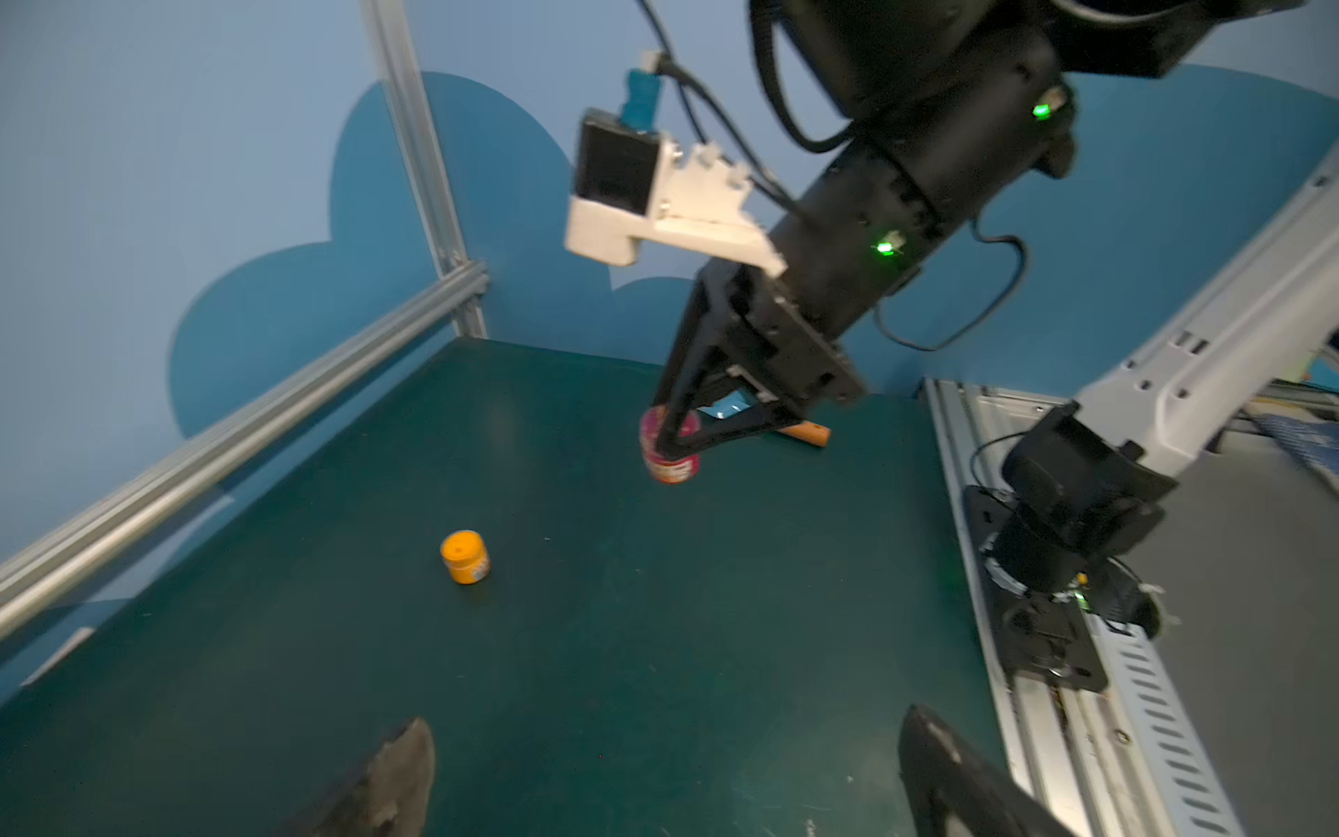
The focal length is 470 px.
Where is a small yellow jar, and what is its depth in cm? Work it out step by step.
Pixel: (462, 547)
Edges: (455, 532), (477, 581)
Span in the image = sqrt((477 - 455)^2 + (581 - 532)^2) = 54 px
Physical span: about 4.4 cm
Depth = focal length * physical span / span in the image = 470 * 4.4 / 54 = 38.3 cm
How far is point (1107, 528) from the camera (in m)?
0.330
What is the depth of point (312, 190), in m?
0.501
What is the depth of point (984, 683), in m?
0.356
